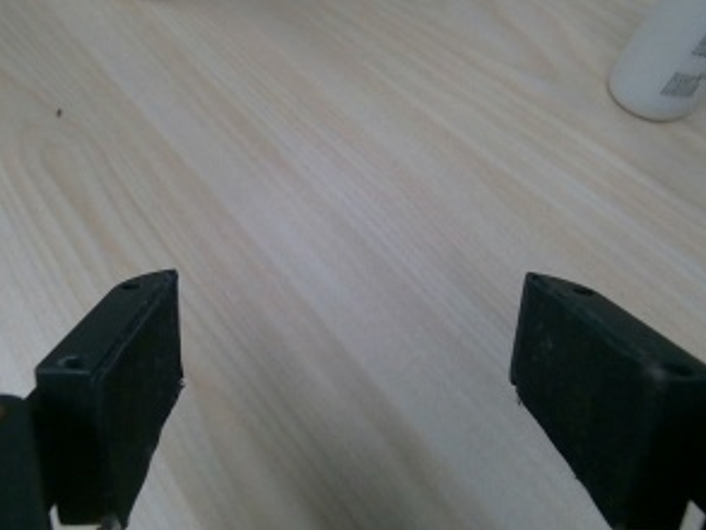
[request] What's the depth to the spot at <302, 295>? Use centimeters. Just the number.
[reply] 15.8
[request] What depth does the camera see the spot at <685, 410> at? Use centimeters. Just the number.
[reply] 6.9
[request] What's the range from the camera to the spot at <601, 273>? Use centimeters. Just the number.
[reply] 17.0
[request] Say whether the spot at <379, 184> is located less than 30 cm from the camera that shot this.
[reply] yes
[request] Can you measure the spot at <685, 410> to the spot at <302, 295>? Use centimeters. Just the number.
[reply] 10.5
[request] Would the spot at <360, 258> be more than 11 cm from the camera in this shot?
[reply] yes
